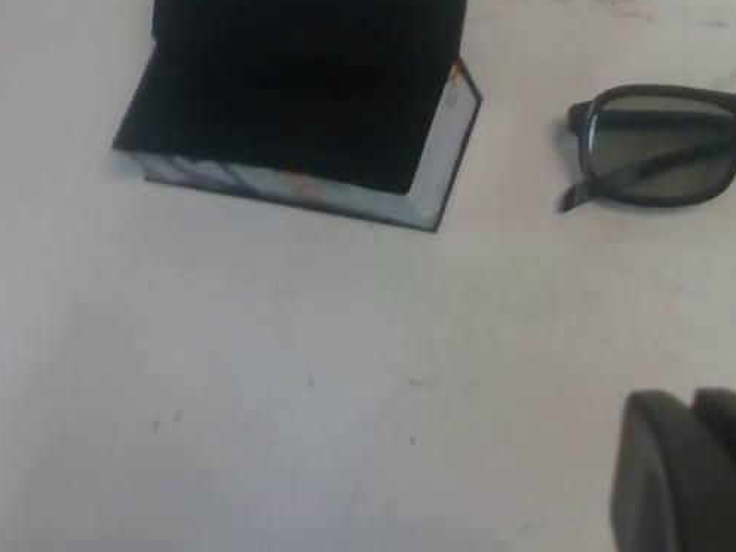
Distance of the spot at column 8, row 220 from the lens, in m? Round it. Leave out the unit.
0.52
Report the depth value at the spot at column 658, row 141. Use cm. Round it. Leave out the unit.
36
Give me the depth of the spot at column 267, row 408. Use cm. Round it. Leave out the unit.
39
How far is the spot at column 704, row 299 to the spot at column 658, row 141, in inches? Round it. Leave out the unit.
3
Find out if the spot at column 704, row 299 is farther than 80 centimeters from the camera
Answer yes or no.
no
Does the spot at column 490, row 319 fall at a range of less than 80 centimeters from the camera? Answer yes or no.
yes
